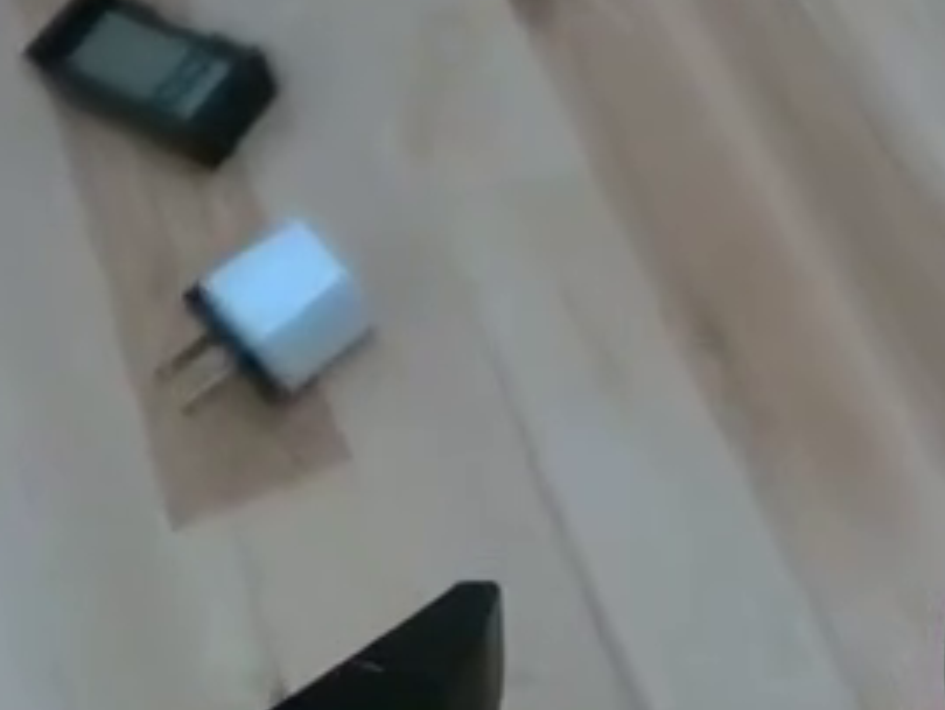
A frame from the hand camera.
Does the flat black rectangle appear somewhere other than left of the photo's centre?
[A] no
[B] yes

A

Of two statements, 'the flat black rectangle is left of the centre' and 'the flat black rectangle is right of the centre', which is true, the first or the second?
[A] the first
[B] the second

A

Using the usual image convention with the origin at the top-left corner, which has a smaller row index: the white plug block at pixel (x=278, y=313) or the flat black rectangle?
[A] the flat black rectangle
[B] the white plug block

A

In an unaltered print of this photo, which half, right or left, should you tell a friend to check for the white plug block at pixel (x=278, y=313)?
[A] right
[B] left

B

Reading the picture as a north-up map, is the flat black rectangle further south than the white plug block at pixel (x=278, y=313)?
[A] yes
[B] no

B

